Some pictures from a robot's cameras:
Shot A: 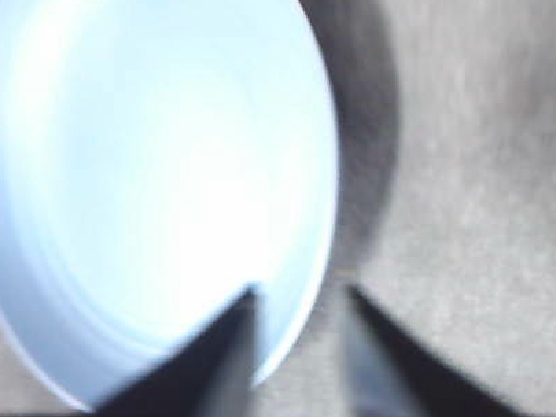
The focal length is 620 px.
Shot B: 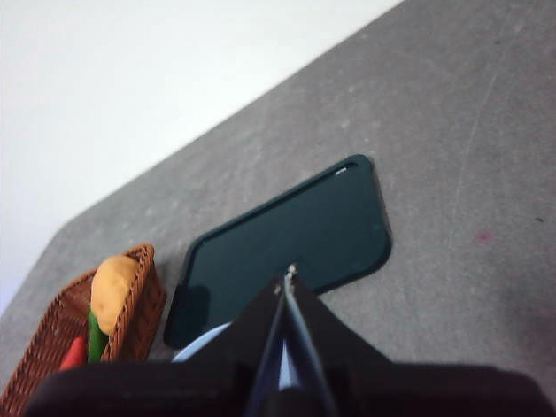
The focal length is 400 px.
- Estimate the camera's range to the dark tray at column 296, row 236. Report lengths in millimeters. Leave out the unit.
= 416
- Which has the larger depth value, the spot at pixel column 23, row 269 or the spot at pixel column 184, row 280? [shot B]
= spot at pixel column 23, row 269
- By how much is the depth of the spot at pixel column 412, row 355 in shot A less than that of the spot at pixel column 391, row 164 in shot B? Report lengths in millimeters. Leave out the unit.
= 309
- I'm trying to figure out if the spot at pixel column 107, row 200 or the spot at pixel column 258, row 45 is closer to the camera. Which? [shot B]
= spot at pixel column 258, row 45
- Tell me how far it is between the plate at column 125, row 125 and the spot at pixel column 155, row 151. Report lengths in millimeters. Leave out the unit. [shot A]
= 20
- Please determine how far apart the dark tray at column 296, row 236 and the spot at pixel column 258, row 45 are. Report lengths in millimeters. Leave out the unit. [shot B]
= 456
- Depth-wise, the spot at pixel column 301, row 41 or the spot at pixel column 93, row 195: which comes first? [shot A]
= spot at pixel column 301, row 41
